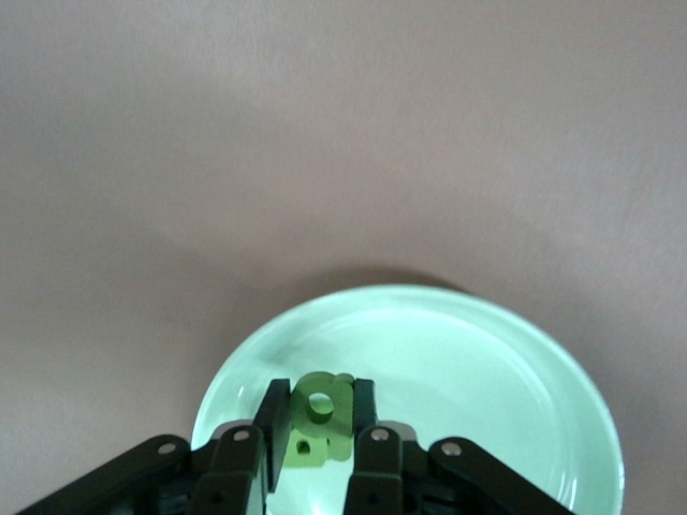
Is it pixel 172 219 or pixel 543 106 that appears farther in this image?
pixel 172 219

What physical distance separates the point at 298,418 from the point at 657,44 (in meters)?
0.208

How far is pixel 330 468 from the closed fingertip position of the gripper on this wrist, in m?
0.073

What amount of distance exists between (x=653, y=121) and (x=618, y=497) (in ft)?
0.541

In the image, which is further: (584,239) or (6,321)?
(6,321)

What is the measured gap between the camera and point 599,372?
0.655 ft

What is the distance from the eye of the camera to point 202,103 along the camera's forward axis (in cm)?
19.1

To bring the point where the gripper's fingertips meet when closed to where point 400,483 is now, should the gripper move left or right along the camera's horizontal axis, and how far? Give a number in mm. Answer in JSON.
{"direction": "right", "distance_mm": 22}

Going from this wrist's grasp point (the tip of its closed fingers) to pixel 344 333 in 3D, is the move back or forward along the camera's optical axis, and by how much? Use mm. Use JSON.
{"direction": "forward", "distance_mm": 38}

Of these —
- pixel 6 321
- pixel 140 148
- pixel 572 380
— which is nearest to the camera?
pixel 572 380

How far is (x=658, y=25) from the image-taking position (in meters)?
0.168

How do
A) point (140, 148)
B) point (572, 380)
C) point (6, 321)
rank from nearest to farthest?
1. point (572, 380)
2. point (140, 148)
3. point (6, 321)

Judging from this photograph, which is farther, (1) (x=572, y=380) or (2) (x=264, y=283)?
(2) (x=264, y=283)

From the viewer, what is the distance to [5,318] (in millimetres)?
221

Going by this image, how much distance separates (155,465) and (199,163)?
13.7 centimetres

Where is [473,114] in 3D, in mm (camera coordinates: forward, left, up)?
(181, -56, 65)

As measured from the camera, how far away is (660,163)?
0.586 ft

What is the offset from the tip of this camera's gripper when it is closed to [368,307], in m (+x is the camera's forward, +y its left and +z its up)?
(0.029, -0.020, 0.041)

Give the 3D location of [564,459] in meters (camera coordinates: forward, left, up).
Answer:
(0.203, -0.107, -0.097)

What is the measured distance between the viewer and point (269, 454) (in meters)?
0.125

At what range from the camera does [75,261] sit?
0.212 meters

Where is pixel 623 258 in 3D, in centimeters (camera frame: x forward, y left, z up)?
(18.8, -12.6, 0.2)

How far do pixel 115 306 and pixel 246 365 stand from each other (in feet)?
0.264

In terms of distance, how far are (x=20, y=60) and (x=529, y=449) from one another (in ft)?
1.011

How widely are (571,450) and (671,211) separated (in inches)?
4.71

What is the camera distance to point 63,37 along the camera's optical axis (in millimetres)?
190

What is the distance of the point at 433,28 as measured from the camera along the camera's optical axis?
6.92 inches
